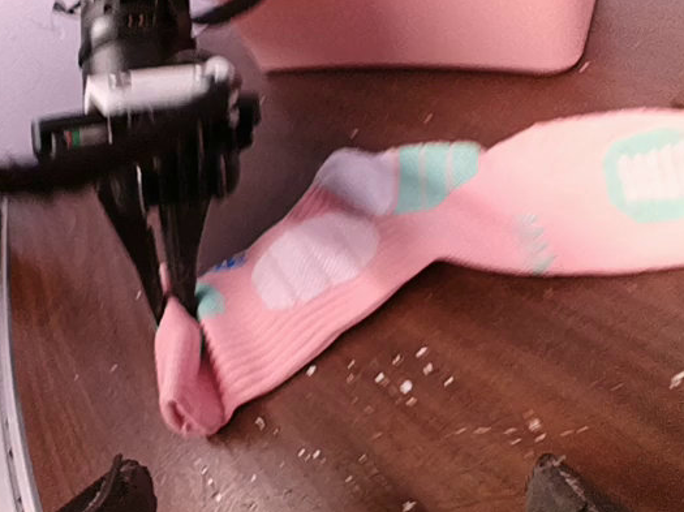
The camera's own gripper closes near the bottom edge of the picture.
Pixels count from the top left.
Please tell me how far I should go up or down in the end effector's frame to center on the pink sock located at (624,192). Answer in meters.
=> Shift 0.049 m up.
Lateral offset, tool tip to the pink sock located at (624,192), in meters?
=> Should be 0.117 m right.
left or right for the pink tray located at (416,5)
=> The pink tray located at (416,5)? right.
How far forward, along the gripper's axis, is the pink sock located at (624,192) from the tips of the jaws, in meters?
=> Something like 0.086 m.
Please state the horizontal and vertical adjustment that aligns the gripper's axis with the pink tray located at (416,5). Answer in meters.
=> Go 0.052 m right and 0.132 m up.
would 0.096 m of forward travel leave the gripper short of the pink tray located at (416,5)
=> Yes.
